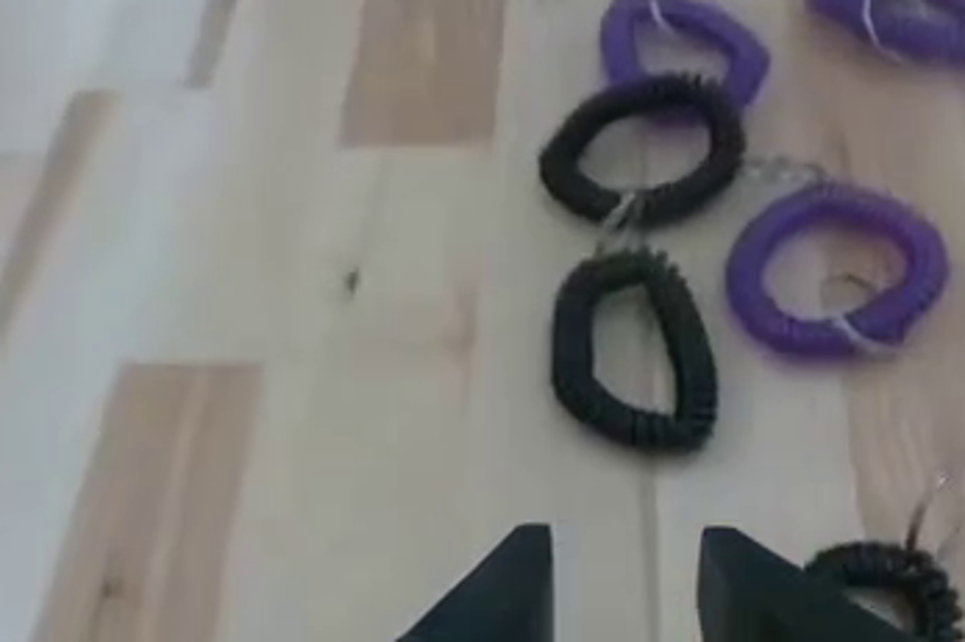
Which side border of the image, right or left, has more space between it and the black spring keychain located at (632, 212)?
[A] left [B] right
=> A
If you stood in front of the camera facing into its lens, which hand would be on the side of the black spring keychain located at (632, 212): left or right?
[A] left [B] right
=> A
